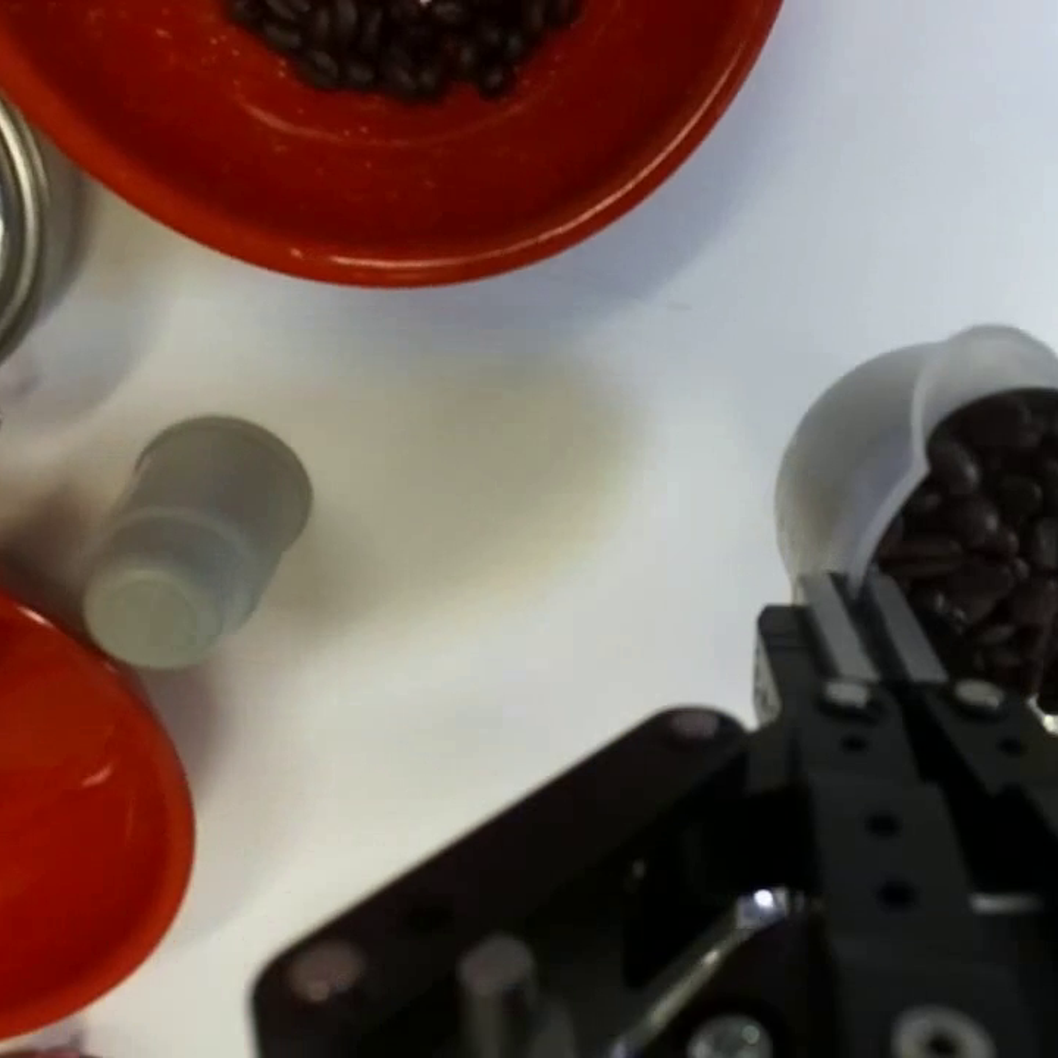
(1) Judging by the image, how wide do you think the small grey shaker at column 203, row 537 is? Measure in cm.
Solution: Just about 3.9 centimeters.
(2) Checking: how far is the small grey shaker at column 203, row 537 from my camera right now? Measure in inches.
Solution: It's about 9.3 inches away.
